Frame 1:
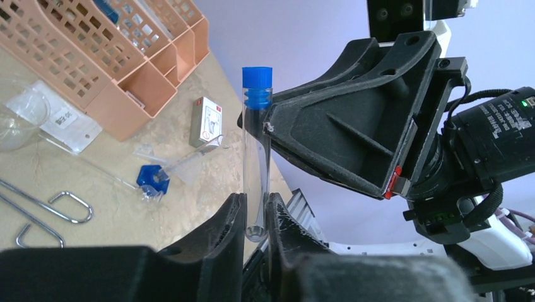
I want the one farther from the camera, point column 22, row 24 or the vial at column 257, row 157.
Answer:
Point column 22, row 24
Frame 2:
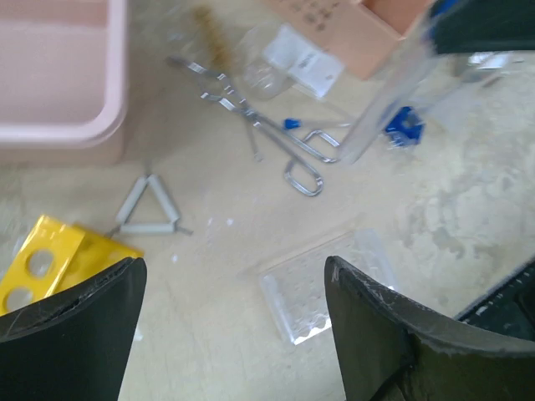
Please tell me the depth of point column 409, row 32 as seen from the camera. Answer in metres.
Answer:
0.417 m
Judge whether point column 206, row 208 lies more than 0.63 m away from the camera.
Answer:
No
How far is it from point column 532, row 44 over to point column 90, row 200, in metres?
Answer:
0.375 m
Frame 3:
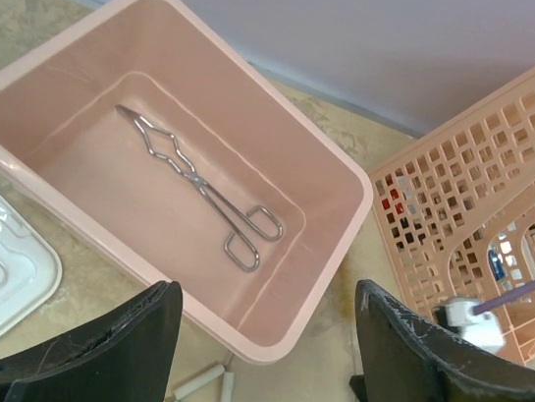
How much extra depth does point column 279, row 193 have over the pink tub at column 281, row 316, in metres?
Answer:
0.130 m
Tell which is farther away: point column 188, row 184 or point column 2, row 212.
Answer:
Point column 188, row 184
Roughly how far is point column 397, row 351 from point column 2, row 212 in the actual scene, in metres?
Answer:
0.403 m
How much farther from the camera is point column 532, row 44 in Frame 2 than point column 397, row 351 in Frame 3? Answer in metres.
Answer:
0.038 m
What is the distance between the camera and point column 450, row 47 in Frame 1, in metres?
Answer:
0.537 m
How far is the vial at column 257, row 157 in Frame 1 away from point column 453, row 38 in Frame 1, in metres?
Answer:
0.596 m
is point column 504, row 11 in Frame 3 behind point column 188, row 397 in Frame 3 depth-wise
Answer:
Yes
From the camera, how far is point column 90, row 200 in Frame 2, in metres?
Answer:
0.372 m
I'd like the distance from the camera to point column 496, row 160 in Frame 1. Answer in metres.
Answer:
0.194 m
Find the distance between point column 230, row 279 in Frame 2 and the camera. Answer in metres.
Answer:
0.387 m
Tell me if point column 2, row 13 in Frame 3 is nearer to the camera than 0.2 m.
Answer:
No
